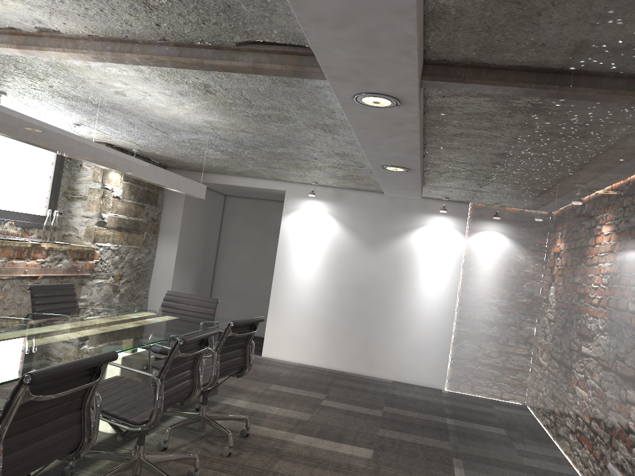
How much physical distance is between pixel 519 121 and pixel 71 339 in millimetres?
2561

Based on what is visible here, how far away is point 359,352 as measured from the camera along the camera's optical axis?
6429 millimetres

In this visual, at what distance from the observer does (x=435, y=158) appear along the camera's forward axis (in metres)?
4.12

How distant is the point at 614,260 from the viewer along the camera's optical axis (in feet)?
4.08

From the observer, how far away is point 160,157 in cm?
624

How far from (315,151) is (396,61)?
2628 mm

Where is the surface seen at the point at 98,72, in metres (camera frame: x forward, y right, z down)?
(3.10, -1.23, -0.93)

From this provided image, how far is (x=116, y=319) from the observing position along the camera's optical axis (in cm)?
357

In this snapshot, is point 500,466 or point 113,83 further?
point 113,83

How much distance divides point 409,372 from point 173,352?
424 cm

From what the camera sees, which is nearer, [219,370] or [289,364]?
[219,370]

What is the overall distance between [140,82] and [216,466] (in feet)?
7.47

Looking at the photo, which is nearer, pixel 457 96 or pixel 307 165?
pixel 457 96

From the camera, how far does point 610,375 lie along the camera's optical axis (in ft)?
3.85

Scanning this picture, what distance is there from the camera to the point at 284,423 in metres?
4.21

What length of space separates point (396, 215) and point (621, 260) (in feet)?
17.2

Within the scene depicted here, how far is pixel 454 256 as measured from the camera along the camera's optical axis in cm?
629

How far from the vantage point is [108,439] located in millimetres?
3394

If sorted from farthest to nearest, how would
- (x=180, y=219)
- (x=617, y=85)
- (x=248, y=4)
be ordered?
(x=180, y=219) > (x=248, y=4) > (x=617, y=85)

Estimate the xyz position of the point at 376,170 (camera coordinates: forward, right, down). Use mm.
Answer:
(4183, 446, -516)

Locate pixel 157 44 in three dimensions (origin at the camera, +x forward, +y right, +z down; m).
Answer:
(2.46, -0.72, -0.87)

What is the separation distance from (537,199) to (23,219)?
183 inches

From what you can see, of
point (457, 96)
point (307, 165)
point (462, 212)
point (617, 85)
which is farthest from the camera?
point (462, 212)
